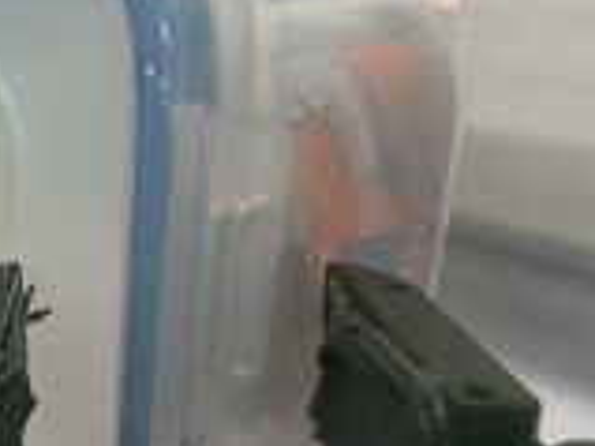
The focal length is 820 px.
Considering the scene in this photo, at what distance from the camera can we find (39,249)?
12.0cm

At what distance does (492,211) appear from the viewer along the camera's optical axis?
29.9cm

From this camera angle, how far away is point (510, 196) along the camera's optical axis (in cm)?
30.0

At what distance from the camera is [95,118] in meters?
0.097

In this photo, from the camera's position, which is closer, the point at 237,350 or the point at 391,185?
the point at 237,350

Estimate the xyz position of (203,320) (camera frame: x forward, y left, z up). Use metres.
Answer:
(0.095, 0.011, -0.011)

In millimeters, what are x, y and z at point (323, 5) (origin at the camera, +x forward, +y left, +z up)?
(114, -3, 29)

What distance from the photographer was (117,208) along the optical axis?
0.096m

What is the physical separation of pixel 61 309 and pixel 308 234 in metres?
0.037

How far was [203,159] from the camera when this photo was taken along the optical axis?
0.295ft

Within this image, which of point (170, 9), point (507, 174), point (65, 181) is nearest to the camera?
point (170, 9)

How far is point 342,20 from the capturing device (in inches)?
4.65

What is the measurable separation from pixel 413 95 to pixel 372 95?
1.6cm

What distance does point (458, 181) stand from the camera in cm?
31.2

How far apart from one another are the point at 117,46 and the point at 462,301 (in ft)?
0.721

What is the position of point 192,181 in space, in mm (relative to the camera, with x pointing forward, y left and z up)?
(90, 12, 5)

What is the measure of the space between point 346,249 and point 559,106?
210 millimetres

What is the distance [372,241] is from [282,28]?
0.049m

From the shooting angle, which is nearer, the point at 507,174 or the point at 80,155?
the point at 80,155

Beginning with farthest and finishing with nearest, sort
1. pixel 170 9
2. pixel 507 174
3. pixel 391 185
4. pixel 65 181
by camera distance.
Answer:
pixel 507 174 → pixel 391 185 → pixel 65 181 → pixel 170 9

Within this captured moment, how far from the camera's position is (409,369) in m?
0.086

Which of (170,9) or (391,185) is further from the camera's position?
(391,185)

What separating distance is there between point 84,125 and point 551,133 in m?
0.242
